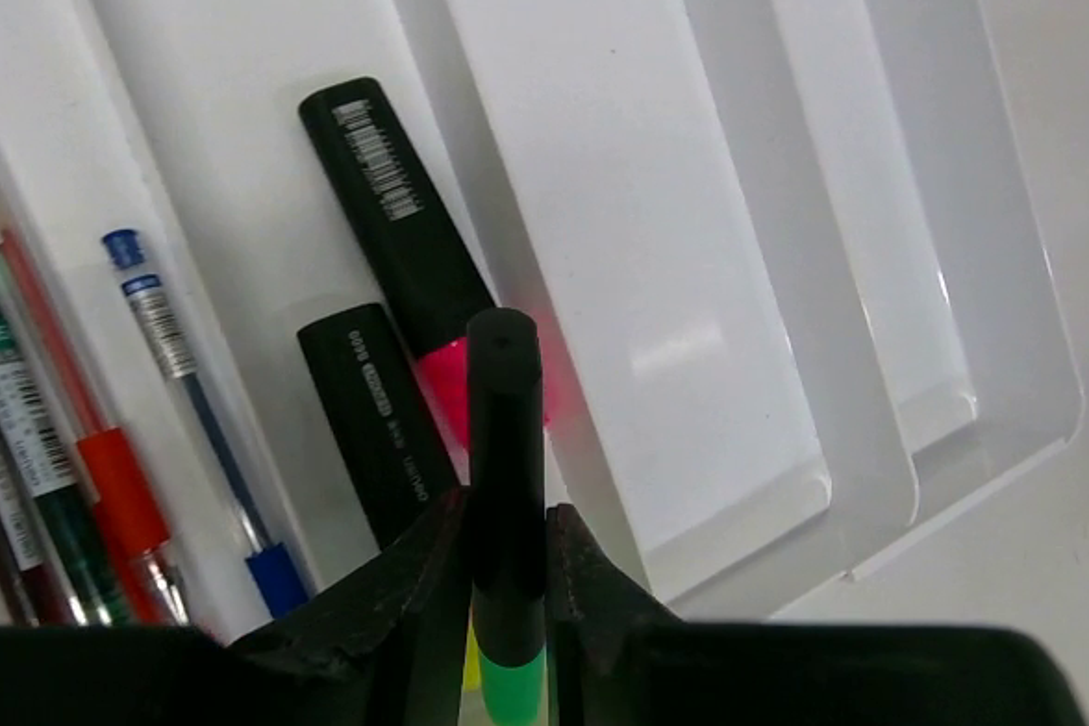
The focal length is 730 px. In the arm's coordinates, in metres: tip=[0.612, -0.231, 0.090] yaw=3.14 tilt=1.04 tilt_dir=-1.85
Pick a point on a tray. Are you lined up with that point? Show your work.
Tray: pixel (686, 354)
Where the gripper would land if it went straight down: (425, 510)
Error right in the image ≈ 0.088 m
Error up in the image ≈ 0.052 m
Image right, in the arm's axes = (cos(yaw), sin(yaw)) = (cos(3.14), sin(3.14)) = (-1.000, 0.002)
Image up, in the arm's axes = (-sin(yaw), cos(yaw)) = (-0.002, -1.000)
Move = error right × image right + error up × image up = 0.088 × (-1.000, 0.002) + 0.052 × (-0.002, -1.000) = (-0.088, -0.052) m
Goal = tip + move = (0.612, -0.231) + (-0.088, -0.052) = (0.524, -0.283) m
Length of the move = √((-0.088)² + (-0.052)²) = 0.102 m
Lined up (within 0.02 m)? 0.102 ≥ 0.02, so no
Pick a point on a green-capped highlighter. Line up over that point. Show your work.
Green-capped highlighter: pixel (506, 443)
Where the gripper would land if it went straight down: (425, 510)
Error right in the image ≈ -0.013 m (measured parallel to the ground, though from here the point appears right of the landing spot)
Error up in the image ≈ 0.012 m
Image right, in the arm's axes = (cos(yaw), sin(yaw)) = (cos(3.14), sin(3.14)) = (-1.000, 0.002)
Image up, in the arm's axes = (-sin(yaw), cos(yaw)) = (-0.002, -1.000)
Move = error right × image right + error up × image up = -0.013 × (-1.000, 0.002) + 0.012 × (-0.002, -1.000) = (0.013, -0.012) m
Goal = tip + move = (0.612, -0.231) + (0.013, -0.012) = (0.625, -0.243) m
Length of the move = √(0.013² + (-0.012)²) = 0.018 m
Lined up before moving (within 0.02 m)? 0.018 < 0.02, so yes
